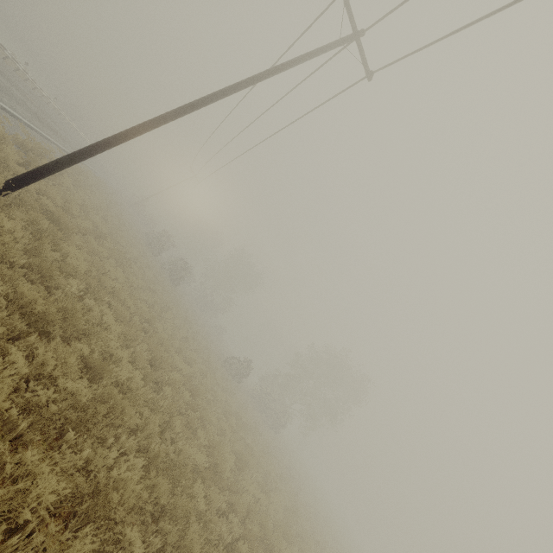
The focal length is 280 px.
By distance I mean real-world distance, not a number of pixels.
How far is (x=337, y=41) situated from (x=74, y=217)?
40.6 ft

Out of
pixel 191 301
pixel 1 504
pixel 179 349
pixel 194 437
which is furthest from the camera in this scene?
pixel 191 301

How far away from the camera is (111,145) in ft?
24.3

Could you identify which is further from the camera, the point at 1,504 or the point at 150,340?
the point at 150,340

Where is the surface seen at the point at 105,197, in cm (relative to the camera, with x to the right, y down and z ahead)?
(-1548, -717, 2508)

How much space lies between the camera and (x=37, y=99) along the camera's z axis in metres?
24.3

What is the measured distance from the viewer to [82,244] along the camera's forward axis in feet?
34.2

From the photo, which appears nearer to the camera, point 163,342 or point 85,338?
point 85,338

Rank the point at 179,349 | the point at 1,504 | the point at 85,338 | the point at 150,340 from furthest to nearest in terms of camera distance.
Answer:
the point at 179,349 > the point at 150,340 > the point at 85,338 > the point at 1,504

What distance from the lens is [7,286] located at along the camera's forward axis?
509cm

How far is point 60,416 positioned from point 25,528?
1.41 m

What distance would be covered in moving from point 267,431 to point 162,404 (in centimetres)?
2348

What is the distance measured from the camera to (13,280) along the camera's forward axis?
5.11 m

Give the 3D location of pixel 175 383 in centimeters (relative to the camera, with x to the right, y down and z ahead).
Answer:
(-334, 354, 916)

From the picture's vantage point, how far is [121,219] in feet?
77.9

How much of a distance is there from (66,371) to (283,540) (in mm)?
10781

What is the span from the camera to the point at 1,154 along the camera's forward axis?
7.84 m

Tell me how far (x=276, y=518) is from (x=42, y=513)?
39.2ft
